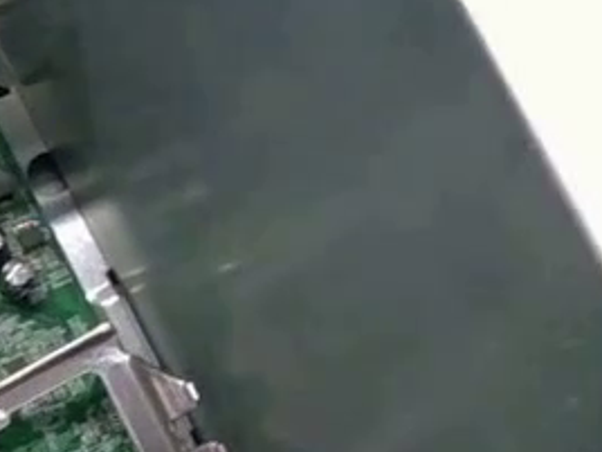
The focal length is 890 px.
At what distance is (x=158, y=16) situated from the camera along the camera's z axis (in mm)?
102

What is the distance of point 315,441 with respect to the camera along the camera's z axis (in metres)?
0.118

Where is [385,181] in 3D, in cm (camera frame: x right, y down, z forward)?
(0.7, -0.3, 7.3)

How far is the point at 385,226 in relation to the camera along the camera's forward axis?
0.076 metres

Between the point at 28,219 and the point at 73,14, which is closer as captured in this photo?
the point at 73,14

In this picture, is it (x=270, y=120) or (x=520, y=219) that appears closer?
(x=520, y=219)

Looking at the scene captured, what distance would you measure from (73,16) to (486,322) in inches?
3.53

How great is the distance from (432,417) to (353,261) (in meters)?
0.016

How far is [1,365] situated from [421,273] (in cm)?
12.6

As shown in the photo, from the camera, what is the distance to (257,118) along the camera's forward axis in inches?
3.55

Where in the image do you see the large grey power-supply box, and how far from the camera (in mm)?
[443, 165], 65 mm

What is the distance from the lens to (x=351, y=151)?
0.249ft

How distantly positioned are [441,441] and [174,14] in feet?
0.173

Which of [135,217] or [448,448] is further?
[135,217]

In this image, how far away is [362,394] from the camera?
0.096m

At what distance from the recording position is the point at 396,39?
0.207ft

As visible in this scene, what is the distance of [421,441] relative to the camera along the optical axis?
88mm

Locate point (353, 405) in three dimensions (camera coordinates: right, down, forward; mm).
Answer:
(6, 20, 100)
